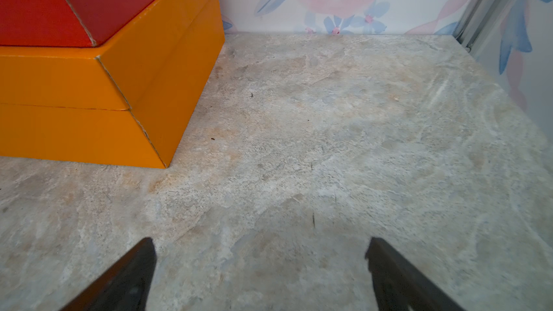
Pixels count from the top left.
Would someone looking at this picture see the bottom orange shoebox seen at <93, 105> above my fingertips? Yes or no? Yes
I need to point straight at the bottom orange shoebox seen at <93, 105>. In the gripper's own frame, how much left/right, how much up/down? 4.9 inches left; 1.2 inches up
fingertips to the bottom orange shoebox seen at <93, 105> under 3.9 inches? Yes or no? No
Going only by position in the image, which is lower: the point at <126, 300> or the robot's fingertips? The point at <126, 300>
